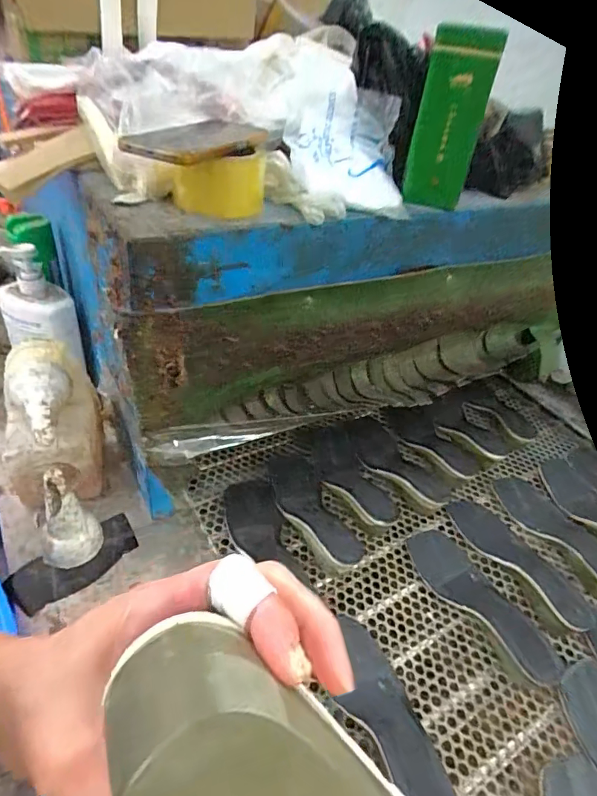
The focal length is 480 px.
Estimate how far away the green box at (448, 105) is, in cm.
54.2
